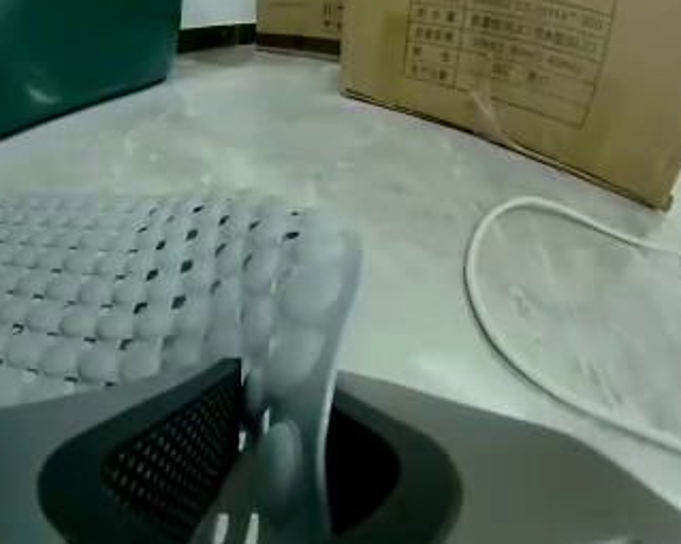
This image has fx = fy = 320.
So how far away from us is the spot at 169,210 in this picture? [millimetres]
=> 244 millimetres
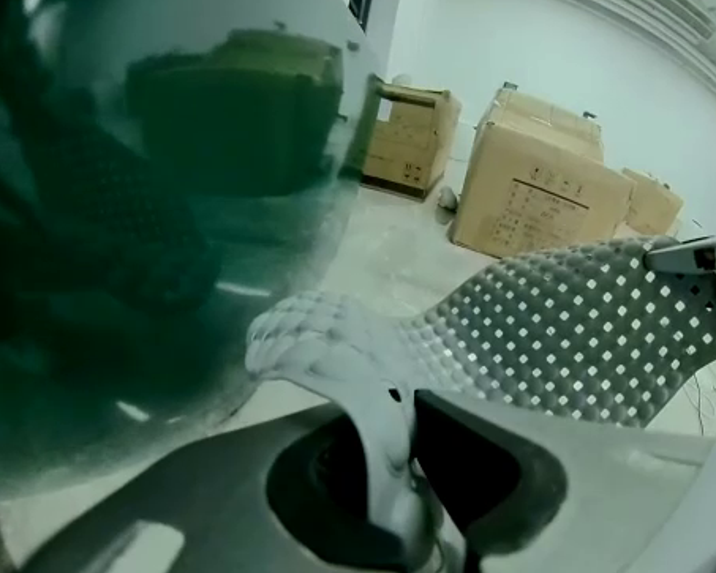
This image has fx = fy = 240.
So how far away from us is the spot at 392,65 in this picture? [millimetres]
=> 1454 millimetres
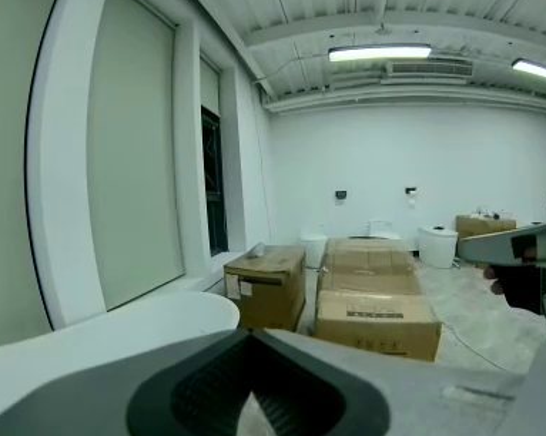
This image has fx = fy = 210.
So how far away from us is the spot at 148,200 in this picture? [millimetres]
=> 1209 millimetres
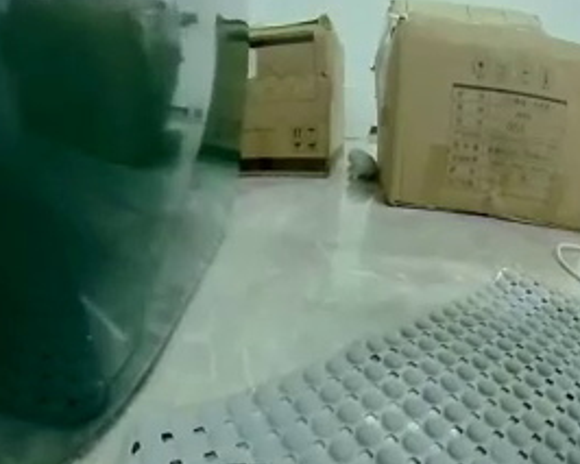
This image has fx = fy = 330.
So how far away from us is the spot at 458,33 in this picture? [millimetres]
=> 682 millimetres
